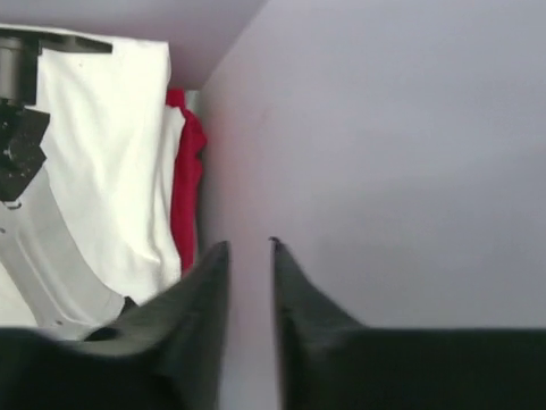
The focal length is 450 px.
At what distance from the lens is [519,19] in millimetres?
130

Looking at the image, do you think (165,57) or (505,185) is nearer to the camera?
(505,185)

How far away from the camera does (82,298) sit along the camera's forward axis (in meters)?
0.25

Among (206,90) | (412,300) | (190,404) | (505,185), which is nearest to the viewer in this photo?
(190,404)

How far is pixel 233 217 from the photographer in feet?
1.04

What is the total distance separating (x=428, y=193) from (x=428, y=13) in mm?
65

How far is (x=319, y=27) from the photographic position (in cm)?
21.7

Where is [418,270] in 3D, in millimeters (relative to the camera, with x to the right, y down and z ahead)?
(55, 25, 170)

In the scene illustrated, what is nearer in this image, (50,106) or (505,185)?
(505,185)

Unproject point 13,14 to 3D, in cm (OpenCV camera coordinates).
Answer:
(-14.5, -10.6, 24.2)

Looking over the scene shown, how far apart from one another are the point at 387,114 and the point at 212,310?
4.39 inches

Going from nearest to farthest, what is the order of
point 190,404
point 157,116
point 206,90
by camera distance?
point 190,404, point 157,116, point 206,90

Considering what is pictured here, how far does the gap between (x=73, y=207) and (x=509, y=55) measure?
0.23 meters

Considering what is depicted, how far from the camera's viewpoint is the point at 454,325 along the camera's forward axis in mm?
157

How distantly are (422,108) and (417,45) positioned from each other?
0.02 metres

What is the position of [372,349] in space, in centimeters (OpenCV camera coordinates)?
(0.7, 1.1, 3.3)

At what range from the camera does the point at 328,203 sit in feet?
0.72

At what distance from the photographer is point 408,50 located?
0.17 metres

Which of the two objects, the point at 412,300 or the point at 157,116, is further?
the point at 157,116

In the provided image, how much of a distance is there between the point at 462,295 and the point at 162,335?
0.375 feet

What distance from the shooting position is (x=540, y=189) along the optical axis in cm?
12.8

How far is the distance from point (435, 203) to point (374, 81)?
2.32 inches

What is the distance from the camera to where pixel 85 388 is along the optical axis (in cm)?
4.5
